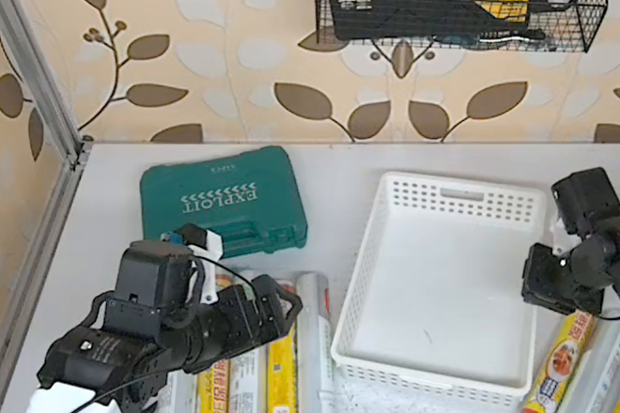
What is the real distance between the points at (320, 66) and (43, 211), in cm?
54.7
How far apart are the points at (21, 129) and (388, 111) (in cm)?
61.4
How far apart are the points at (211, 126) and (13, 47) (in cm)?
33.3
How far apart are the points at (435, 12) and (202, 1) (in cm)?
38.3
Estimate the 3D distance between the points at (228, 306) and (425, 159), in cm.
64.6
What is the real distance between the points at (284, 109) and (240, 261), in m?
0.30
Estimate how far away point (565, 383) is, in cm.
91.4
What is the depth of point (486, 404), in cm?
89.8
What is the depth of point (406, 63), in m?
1.13
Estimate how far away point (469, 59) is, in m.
1.13
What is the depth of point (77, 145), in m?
1.25
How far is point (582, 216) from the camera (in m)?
0.75
